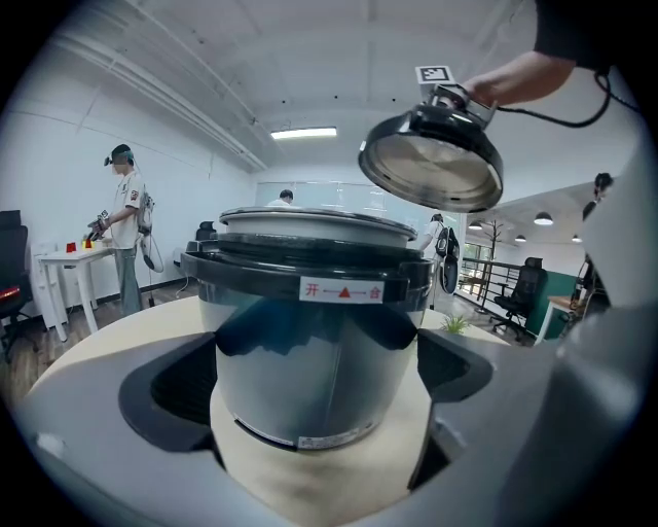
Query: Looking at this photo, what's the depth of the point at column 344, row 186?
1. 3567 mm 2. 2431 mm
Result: 1
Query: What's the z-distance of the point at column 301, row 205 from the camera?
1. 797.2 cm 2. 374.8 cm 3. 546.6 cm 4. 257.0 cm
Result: 2
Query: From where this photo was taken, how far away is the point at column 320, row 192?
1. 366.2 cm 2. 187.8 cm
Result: 1
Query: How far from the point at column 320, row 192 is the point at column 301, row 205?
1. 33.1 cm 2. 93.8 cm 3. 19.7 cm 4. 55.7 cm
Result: 4
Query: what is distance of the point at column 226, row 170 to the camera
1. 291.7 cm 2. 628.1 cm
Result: 1
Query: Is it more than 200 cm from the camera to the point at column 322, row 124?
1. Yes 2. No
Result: 1
